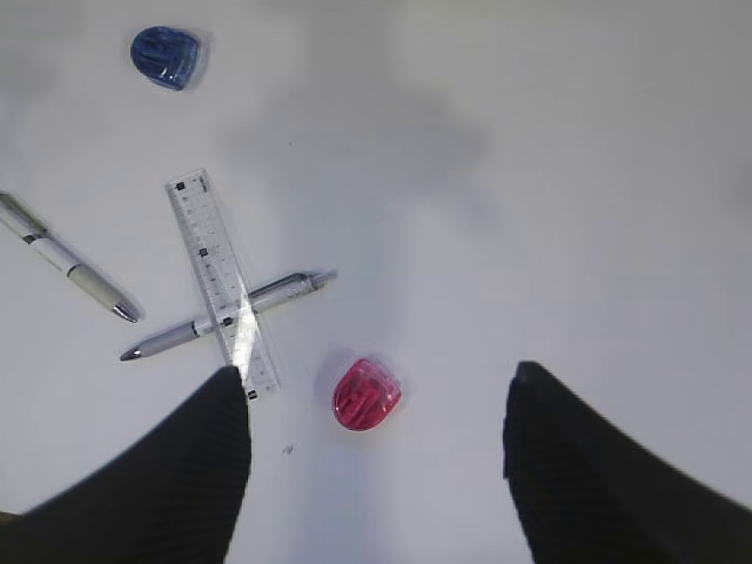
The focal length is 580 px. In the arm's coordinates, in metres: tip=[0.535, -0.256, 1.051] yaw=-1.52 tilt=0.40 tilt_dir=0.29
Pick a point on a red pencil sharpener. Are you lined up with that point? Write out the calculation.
Red pencil sharpener: pixel (366, 394)
Spot straight below the gripper: (404, 284)
Gap right in the picture: about -0.024 m
Gap up in the picture: about -0.068 m
Picture right, in the arm's axes = (cos(yaw), sin(yaw)) = (cos(-1.52), sin(-1.52)) = (0.051, -0.999)
Picture up, in the arm's axes = (-sin(yaw), cos(yaw)) = (0.999, 0.051)
Move = gap right * picture right + gap up * picture up = -0.024 * (0.051, -0.999) + (-0.068) * (0.999, 0.051) = (-0.069, 0.021) m
New position = tip + move = (0.535, -0.256) + (-0.069, 0.021) = (0.466, -0.235) m
Length of the move = sqrt((-0.069)^2 + 0.021^2) = 0.072 m
Lined up (within 0.02 m)? 0.072 >= 0.02, so no
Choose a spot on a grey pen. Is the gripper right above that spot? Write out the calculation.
Grey pen: pixel (276, 293)
Spot straight below the gripper: (404, 284)
Gap right in the picture: about -0.084 m
Gap up in the picture: about -0.005 m
Picture right, in the arm's axes = (cos(yaw), sin(yaw)) = (cos(-1.52), sin(-1.52)) = (0.051, -0.999)
Picture up, in the arm's axes = (-sin(yaw), cos(yaw)) = (0.999, 0.051)
Move = gap right * picture right + gap up * picture up = -0.084 * (0.051, -0.999) + (-0.005) * (0.999, 0.051) = (-0.009, 0.084) m
New position = tip + move = (0.535, -0.256) + (-0.009, 0.084) = (0.526, -0.172) m
Length of the move = sqrt((-0.009)^2 + 0.084^2) = 0.084 m
Lined up (within 0.02 m)? 0.084 >= 0.02, so no
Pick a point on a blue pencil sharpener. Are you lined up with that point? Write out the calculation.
Blue pencil sharpener: pixel (166, 56)
Spot straight below the gripper: (404, 284)
Gap right in the picture: about -0.158 m
Gap up in the picture: about 0.152 m
Picture right, in the arm's axes = (cos(yaw), sin(yaw)) = (cos(-1.52), sin(-1.52)) = (0.051, -0.999)
Picture up, in the arm's axes = (-sin(yaw), cos(yaw)) = (0.999, 0.051)
Move = gap right * picture right + gap up * picture up = -0.158 * (0.051, -0.999) + 0.152 * (0.999, 0.051) = (0.144, 0.166) m
New position = tip + move = (0.535, -0.256) + (0.144, 0.166) = (0.679, -0.090) m
Length of the move = sqrt(0.144^2 + 0.166^2) = 0.220 m
Lined up (within 0.02 m)? 0.220 >= 0.02, so no
